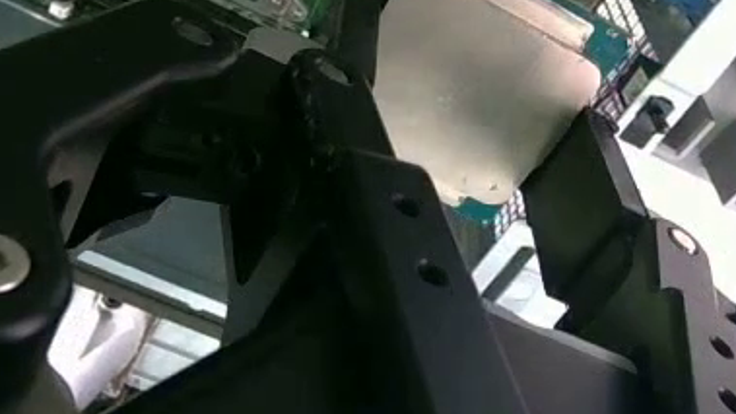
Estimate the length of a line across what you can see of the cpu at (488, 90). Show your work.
Actual span ≈ 4.1 cm
Edges: (380, 25), (561, 133)
Apparent span = √((561 - 380)² + (133 - 25)²) = 211 px
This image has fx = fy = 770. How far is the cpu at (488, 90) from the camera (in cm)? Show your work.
Depth = focal length × actual span / apparent span = 770 × 4.1 / 211 = 15.0 cm
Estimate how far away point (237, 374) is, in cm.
6.8
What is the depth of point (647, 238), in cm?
11.6
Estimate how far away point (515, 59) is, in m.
0.140
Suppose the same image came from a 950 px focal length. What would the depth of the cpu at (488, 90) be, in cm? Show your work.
Depth = focal length × actual span / apparent span = 950 × 4.1 / 211 = 18.5 cm
